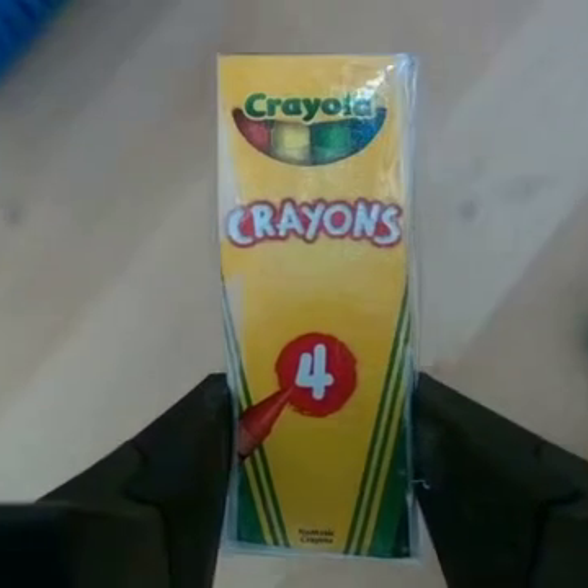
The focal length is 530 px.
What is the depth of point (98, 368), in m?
0.162
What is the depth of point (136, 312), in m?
0.164
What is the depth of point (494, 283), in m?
0.161
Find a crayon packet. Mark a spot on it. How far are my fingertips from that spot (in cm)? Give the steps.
Where the fingertips would meet: pixel (313, 391), depth ≈ 11.0 cm
Crayon packet: pixel (319, 294), depth ≈ 10.1 cm
Forward = object depth - fingertip depth = 10.1 - 11.0 = -0.9 cm
Right of the fingertips ≈ 0.0 cm
Down from the fingertips ≈ -2.0 cm
Total distance = √(forward² + right² + down²) = √((-0.9)² + 0.0² + (-2.0)²) = 2.2 cm
